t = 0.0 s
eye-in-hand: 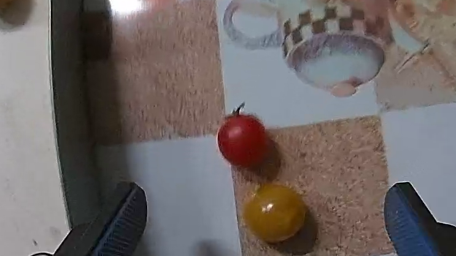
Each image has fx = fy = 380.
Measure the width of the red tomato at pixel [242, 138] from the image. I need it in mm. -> Approximately 20 millimeters
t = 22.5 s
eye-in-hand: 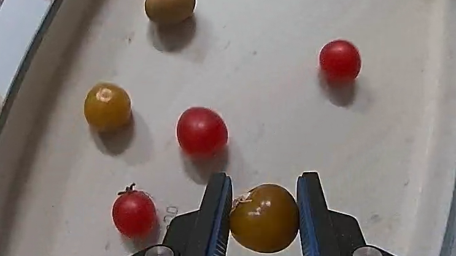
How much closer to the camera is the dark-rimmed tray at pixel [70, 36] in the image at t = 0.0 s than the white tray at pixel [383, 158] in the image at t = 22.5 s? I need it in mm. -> 41 millimeters
